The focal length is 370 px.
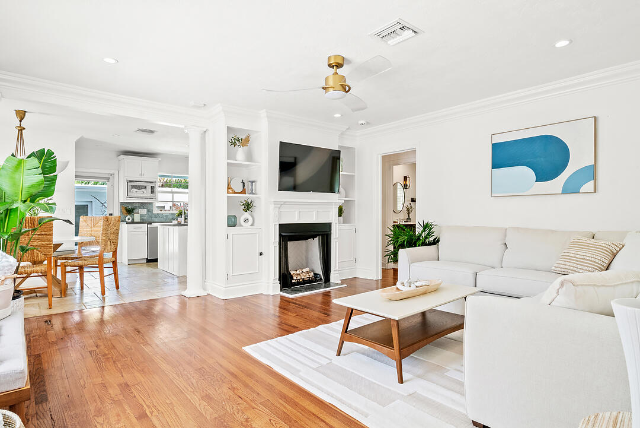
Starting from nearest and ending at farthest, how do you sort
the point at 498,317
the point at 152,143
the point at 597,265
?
the point at 498,317
the point at 597,265
the point at 152,143

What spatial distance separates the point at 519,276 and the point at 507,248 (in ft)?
2.45

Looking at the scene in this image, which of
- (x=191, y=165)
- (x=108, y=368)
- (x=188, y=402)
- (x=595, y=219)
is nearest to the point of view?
(x=188, y=402)

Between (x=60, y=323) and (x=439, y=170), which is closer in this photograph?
(x=60, y=323)

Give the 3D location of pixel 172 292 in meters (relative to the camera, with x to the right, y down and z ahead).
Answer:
(-1.92, 1.03, 4.88)

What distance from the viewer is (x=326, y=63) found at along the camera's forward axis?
3264mm

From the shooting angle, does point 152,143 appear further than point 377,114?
Yes

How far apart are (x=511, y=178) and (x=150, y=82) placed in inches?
159

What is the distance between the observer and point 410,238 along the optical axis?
4871 mm

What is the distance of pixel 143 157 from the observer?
775cm

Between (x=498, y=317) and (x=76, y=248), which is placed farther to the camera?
(x=76, y=248)

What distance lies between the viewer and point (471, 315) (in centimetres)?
173

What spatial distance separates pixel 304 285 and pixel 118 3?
3870mm

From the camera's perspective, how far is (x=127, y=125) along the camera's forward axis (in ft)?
18.3

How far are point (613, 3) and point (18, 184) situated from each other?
13.5 feet

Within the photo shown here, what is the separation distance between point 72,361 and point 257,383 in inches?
55.1

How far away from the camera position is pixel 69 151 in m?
6.01

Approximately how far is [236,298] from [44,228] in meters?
2.32

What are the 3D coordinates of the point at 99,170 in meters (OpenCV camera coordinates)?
(-4.42, -0.88, 7.50)

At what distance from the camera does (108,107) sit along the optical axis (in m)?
4.16

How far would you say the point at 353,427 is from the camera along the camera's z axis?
1836 millimetres

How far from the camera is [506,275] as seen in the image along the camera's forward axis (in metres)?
3.49

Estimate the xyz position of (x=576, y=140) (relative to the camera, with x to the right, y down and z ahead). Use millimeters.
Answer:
(2603, -740, 3793)
